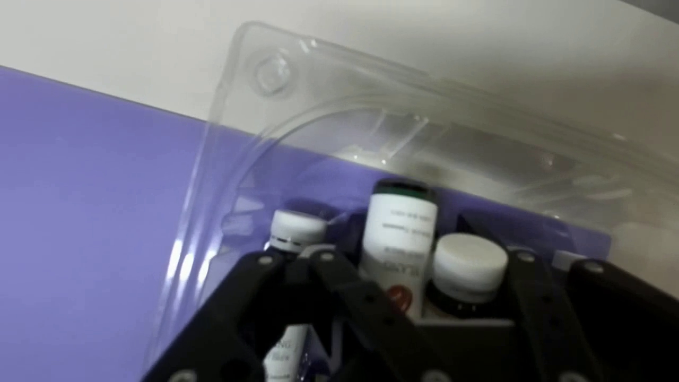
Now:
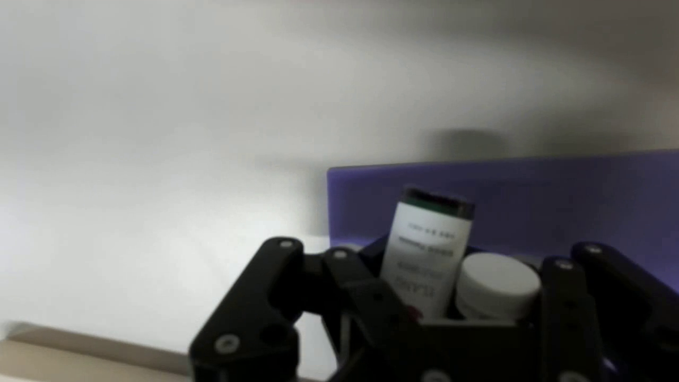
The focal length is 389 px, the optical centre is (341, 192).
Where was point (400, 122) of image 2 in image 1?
out of view
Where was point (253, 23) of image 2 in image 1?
out of view
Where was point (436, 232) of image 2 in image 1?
moved
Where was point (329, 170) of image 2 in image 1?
out of view
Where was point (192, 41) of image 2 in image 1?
out of view
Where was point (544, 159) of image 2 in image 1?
[119, 101]
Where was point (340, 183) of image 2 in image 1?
out of view
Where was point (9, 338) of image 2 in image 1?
out of view
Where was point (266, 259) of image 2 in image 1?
on the gripper
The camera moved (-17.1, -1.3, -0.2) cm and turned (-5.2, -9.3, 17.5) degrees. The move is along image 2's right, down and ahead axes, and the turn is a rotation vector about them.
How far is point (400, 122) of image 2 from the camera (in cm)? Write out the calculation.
Match in image 1: out of view, so can't triangulate
Estimated depth ≈ 18.2 cm
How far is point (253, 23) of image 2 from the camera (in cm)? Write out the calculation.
Match in image 1: out of view, so can't triangulate
Estimated depth ≈ 18.1 cm
